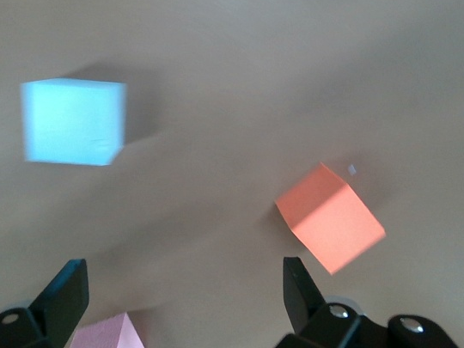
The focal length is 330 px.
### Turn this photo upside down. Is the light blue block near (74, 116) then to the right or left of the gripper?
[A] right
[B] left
A

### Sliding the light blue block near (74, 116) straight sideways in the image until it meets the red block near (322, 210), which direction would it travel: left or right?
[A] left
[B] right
B

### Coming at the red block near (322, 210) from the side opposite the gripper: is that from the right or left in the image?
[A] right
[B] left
A

